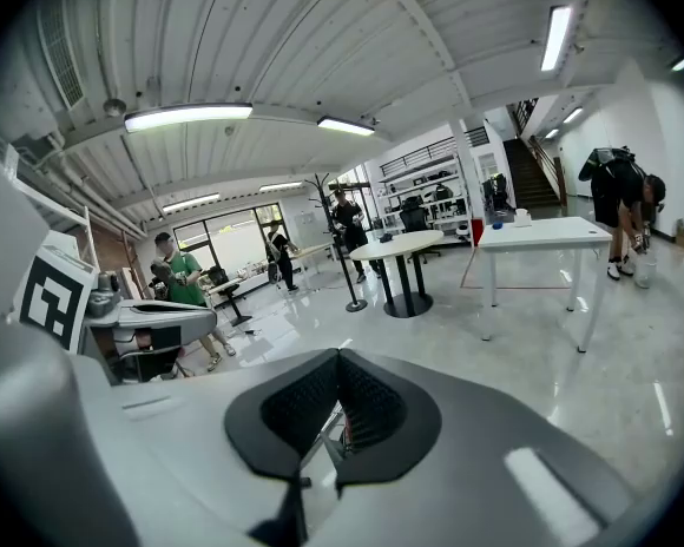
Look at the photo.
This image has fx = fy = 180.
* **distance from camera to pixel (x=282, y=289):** 3.99m
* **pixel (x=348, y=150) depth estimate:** 3.48m
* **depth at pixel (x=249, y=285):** 4.78m
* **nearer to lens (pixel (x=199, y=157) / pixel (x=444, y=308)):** Pixel (x=444, y=308)
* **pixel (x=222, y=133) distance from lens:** 1.66m
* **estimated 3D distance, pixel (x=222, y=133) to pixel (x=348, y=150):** 2.66m
